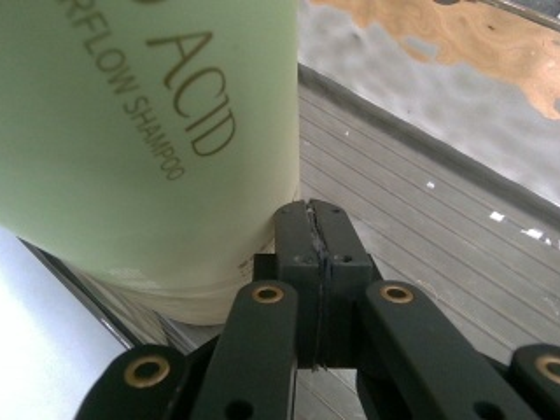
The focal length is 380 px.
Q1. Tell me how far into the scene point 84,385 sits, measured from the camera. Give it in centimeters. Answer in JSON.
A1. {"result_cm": 15.1}

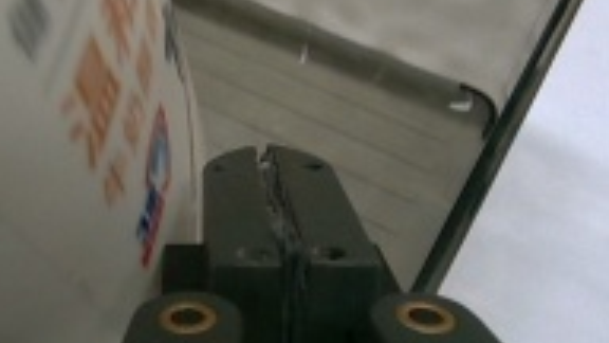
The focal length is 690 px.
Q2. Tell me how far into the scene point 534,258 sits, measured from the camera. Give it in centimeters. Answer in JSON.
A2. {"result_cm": 17.8}

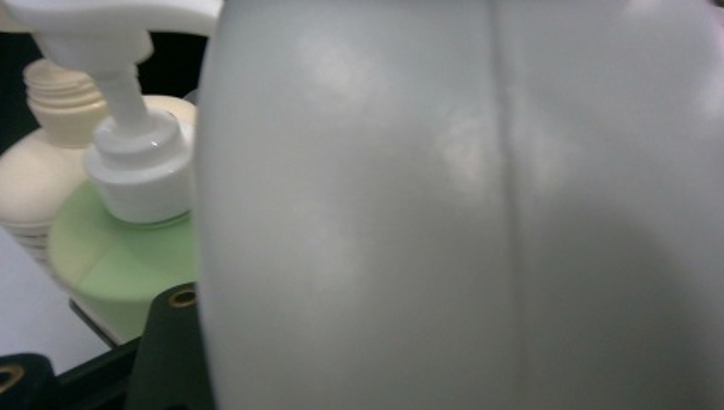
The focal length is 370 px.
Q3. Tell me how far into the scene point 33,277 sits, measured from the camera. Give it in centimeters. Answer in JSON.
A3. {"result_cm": 31.9}

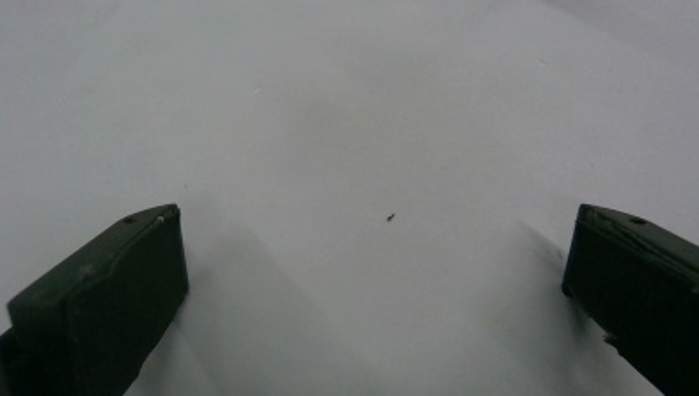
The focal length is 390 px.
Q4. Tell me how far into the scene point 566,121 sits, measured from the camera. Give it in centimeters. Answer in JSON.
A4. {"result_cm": 11.9}

